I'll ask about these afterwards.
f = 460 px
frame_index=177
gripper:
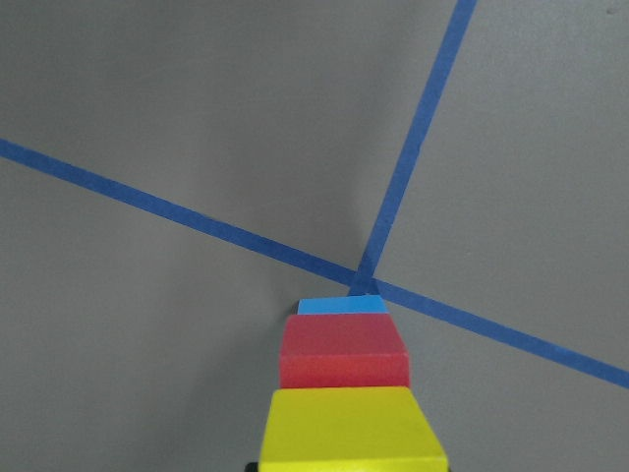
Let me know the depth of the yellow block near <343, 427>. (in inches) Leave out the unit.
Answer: 6
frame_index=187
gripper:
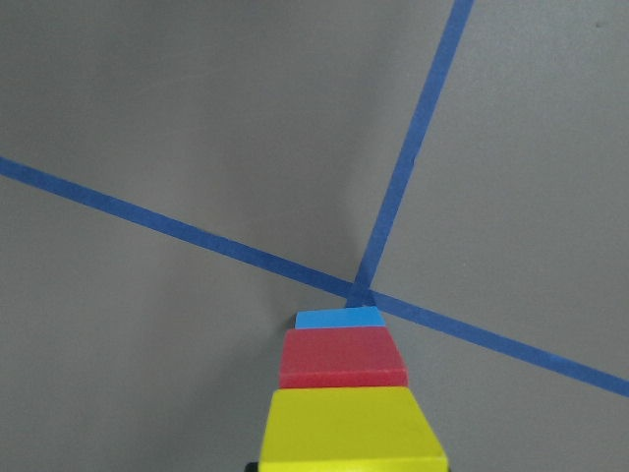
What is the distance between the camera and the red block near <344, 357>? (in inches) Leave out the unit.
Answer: 7
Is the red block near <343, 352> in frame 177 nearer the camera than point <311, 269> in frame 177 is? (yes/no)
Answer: Yes
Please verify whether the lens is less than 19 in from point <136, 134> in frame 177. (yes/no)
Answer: Yes
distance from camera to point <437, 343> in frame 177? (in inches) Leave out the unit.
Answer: 11
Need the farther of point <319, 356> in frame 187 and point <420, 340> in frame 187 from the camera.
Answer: point <420, 340> in frame 187
